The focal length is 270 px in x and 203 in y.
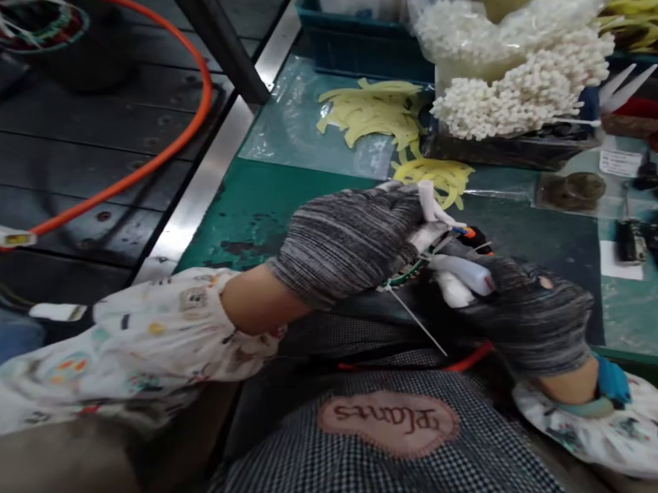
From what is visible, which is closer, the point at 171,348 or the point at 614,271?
the point at 171,348

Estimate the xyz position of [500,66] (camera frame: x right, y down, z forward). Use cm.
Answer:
(15.8, -22.1, 22.2)

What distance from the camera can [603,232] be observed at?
28.7 centimetres

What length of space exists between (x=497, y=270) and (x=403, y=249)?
2.82 inches

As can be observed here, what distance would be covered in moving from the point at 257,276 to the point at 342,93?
0.392 meters

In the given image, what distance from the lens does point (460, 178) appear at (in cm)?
33.1

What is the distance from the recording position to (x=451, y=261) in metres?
0.216

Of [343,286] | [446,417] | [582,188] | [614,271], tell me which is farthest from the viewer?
[582,188]

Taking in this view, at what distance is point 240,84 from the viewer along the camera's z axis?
1.216 ft

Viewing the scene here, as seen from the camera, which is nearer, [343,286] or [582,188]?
[343,286]

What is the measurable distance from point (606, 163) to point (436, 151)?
0.800ft

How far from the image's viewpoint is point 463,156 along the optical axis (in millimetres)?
321

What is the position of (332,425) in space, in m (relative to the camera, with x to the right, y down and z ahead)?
(0.004, 0.187, 0.211)

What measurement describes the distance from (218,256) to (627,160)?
1.909 ft

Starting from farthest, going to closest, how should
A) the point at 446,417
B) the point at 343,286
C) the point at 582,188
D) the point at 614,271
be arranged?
1. the point at 582,188
2. the point at 614,271
3. the point at 446,417
4. the point at 343,286

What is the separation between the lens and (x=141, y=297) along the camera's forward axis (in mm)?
220

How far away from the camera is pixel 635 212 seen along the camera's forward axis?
0.911ft

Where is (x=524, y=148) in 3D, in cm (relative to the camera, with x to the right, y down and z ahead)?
(24.8, -16.7, 30.1)

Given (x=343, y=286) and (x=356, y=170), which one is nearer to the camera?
(x=343, y=286)

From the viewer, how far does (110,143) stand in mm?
433

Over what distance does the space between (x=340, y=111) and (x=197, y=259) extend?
33.1 centimetres

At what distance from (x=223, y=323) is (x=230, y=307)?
15 mm

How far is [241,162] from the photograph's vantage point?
385mm
